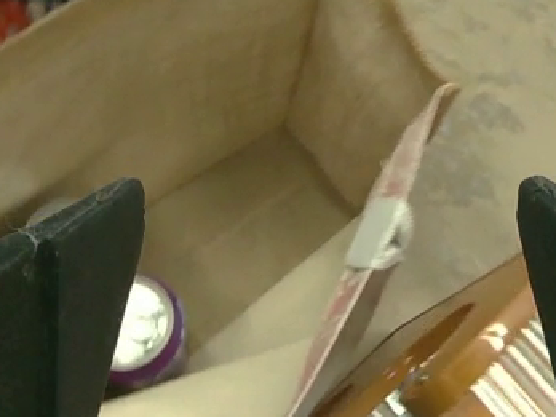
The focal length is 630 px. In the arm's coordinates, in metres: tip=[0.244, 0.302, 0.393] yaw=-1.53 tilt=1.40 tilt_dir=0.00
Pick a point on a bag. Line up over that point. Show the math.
Bag: at (230, 98)
Where the gripper would land: (252, 352)
Gap right in the picture ~ -0.025 m
Gap up in the picture ~ 0.187 m
Picture right, in the arm's axes = (cos(yaw), sin(yaw)) = (cos(-1.53), sin(-1.53)) = (0.041, -0.999)
Picture up, in the arm's axes = (-sin(yaw), cos(yaw)) = (0.999, 0.041)
Move = gap right * picture right + gap up * picture up = -0.025 * (0.041, -0.999) + 0.187 * (0.999, 0.041) = (0.186, 0.033) m
Target = tip + move = (0.244, 0.302) + (0.186, 0.033) = (0.430, 0.335) m
Length of the move = sqrt(0.186**2 + 0.033**2) = 0.189 m
Already lined up (within 0.02 m)? 0.189 >= 0.02, so no
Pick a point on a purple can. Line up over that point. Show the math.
Purple can: at (146, 329)
Where the gripper would land: (252, 352)
Gap right in the picture ~ -0.064 m
Gap up in the picture ~ 0.015 m
Picture right, in the arm's axes = (cos(yaw), sin(yaw)) = (cos(-1.53), sin(-1.53)) = (0.041, -0.999)
Picture up, in the arm's axes = (-sin(yaw), cos(yaw)) = (0.999, 0.041)
Move = gap right * picture right + gap up * picture up = -0.064 * (0.041, -0.999) + 0.015 * (0.999, 0.041) = (0.012, 0.065) m
Target = tip + move = (0.244, 0.302) + (0.012, 0.065) = (0.256, 0.367) m
Length of the move = sqrt(0.012**2 + 0.065**2) = 0.066 m
Already lined up (within 0.02 m)? 0.066 >= 0.02, so no
